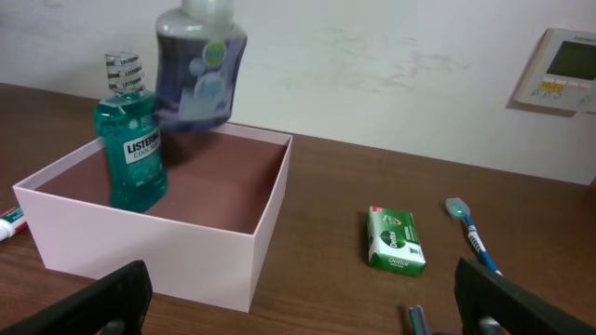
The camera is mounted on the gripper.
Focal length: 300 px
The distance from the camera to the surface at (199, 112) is 269 mm.
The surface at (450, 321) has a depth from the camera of 286 mm.
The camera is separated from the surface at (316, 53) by 553 mm.
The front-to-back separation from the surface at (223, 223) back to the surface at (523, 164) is 251 mm.
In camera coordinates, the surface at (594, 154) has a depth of 585 mm.
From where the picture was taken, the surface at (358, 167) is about 539 mm away.
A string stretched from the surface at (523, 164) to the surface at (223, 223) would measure 610 mm.
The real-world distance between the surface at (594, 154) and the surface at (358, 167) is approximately 475 mm.
